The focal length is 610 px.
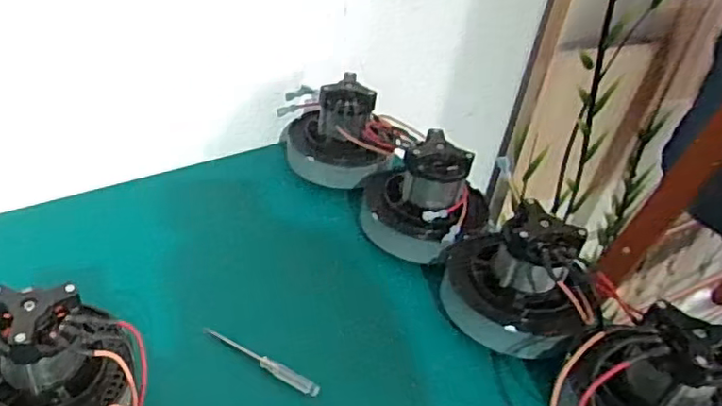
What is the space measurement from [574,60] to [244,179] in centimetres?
56.8

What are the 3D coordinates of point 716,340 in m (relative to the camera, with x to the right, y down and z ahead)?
(0.239, 0.096, 0.464)

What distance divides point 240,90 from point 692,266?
1.751m

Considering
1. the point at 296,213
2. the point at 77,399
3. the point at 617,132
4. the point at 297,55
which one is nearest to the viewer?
the point at 77,399

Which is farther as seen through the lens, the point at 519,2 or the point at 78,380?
the point at 519,2

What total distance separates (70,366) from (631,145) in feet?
3.600

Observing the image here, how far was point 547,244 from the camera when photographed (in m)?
0.543

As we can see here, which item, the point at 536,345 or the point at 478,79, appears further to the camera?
the point at 478,79

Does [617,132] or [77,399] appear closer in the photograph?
[77,399]

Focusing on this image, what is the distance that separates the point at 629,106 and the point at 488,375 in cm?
77.4

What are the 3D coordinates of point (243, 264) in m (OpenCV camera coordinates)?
(-0.124, 0.065, 0.624)

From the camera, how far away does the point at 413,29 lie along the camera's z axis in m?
0.869

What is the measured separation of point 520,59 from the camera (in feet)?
3.423

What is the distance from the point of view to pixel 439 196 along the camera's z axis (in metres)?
0.649

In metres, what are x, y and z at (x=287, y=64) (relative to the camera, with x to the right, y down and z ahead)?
(-0.095, -0.171, 0.765)

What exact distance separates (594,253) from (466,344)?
0.871 m

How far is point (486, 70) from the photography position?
99.8 centimetres

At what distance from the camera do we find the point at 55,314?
39.3 cm

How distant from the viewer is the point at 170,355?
0.569 meters

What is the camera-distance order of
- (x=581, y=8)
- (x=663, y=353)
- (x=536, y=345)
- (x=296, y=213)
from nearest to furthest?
(x=663, y=353) < (x=536, y=345) < (x=296, y=213) < (x=581, y=8)

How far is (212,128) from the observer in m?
0.780

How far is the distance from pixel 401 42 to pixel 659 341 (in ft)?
1.748

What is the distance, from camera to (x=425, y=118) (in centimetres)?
97.2
